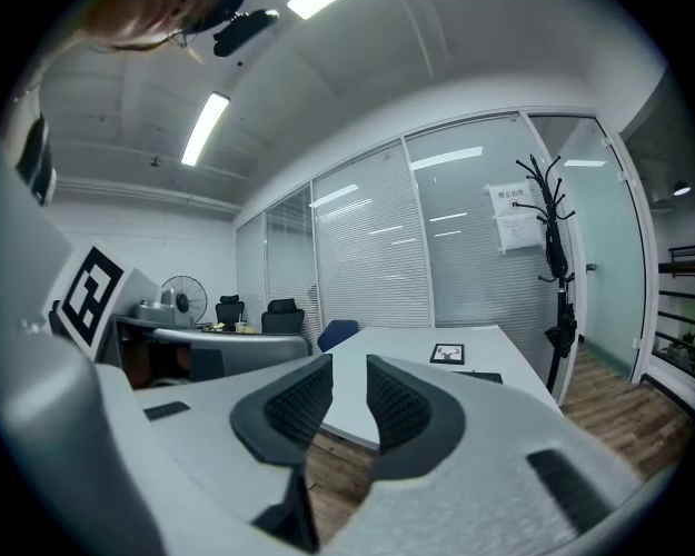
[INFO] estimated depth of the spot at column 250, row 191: 2.72m.
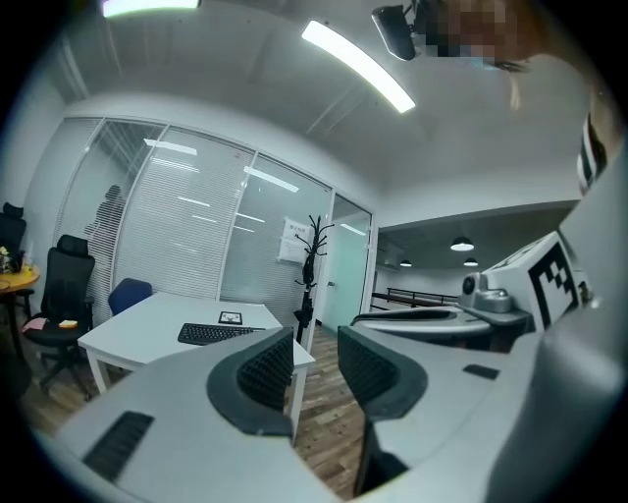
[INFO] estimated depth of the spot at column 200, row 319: 0.72m.
